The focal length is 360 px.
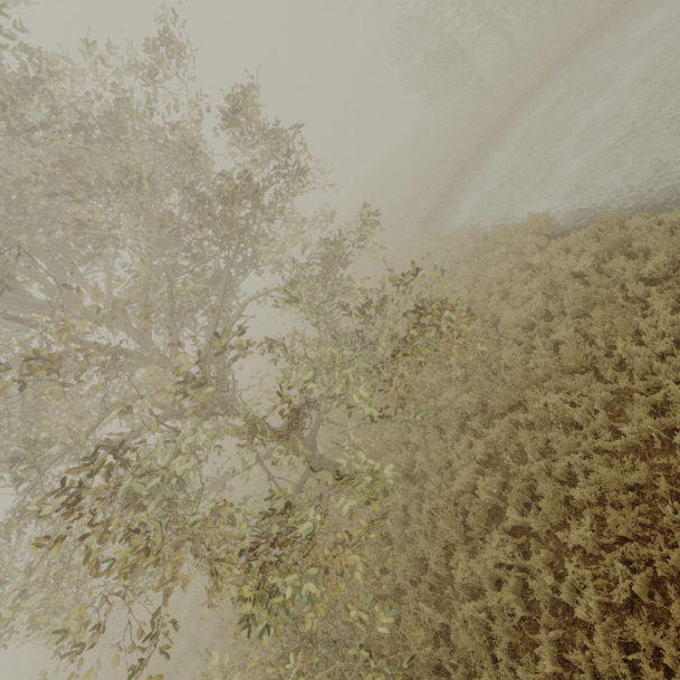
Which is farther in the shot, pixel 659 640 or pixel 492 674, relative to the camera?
pixel 492 674

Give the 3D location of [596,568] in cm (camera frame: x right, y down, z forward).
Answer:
(387, 343, 543)

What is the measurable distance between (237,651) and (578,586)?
8.60m

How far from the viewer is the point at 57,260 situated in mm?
7507

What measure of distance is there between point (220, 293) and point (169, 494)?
589 cm

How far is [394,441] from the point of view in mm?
10138

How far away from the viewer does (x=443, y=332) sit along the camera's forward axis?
7142mm

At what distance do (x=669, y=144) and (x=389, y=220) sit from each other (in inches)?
630

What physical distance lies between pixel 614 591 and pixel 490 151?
19919mm

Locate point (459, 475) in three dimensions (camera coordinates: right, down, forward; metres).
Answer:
(2.64, 2.97, 7.94)

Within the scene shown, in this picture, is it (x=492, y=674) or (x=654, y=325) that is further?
(x=654, y=325)

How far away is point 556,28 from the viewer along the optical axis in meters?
21.4

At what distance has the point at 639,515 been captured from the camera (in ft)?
17.8

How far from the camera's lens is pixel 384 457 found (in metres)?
10.4

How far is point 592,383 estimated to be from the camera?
6.97 metres

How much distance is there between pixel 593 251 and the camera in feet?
29.1

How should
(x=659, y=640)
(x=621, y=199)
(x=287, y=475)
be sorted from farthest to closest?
1. (x=287, y=475)
2. (x=621, y=199)
3. (x=659, y=640)

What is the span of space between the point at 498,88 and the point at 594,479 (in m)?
26.5

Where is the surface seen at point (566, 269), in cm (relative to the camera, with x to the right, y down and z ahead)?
(572, -179, 895)

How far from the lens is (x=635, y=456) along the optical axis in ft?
19.3

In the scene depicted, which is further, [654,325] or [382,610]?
[382,610]

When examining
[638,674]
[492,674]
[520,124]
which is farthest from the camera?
[520,124]

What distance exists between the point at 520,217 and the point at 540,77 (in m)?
12.9
